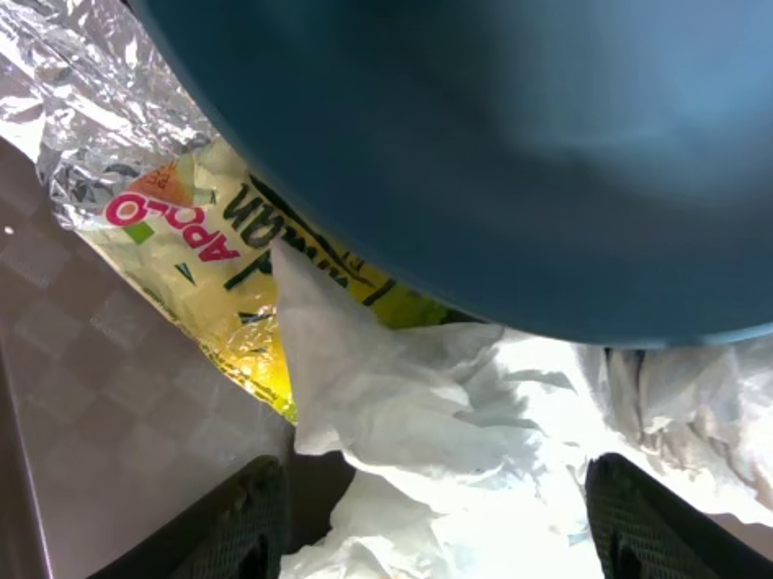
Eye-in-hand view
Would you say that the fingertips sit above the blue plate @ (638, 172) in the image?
no
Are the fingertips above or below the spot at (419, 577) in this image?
above
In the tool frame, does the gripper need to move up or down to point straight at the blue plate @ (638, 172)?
up
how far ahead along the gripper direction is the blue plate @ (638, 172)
70 mm
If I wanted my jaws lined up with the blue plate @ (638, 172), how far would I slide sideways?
55 mm to the right
